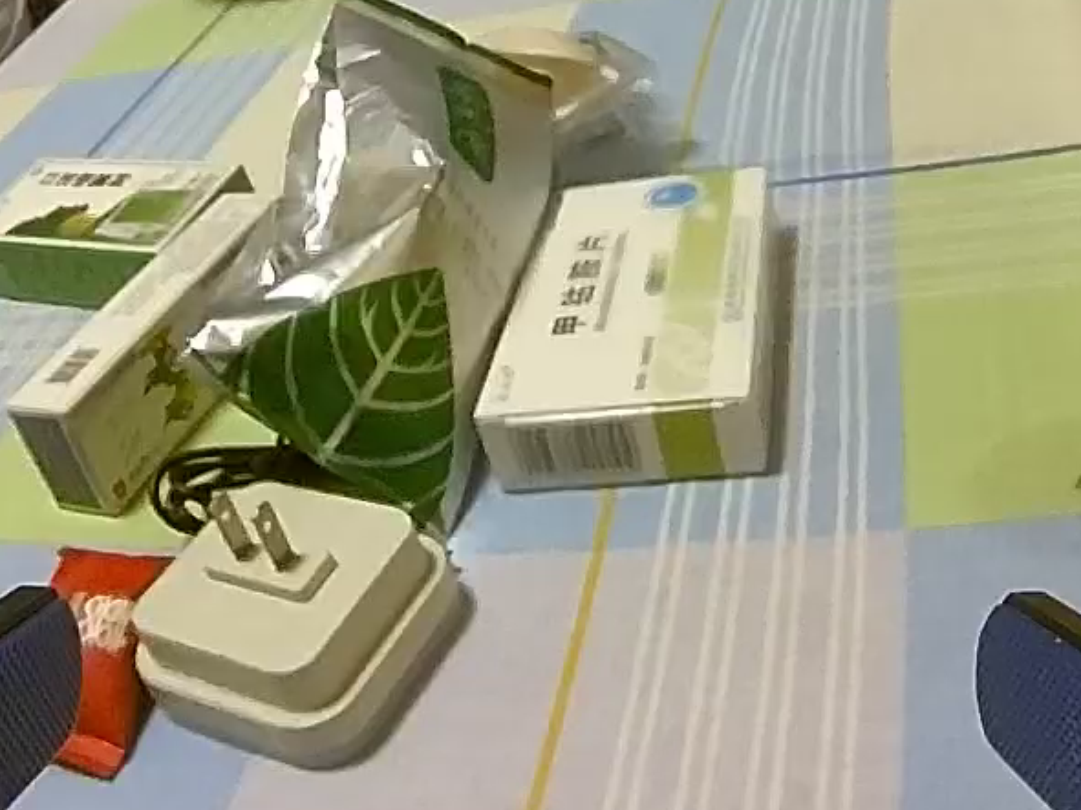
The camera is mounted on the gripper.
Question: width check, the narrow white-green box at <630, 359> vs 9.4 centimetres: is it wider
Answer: no

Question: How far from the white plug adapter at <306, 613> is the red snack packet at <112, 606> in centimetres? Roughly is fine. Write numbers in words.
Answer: six centimetres

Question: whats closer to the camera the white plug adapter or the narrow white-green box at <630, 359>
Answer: the white plug adapter

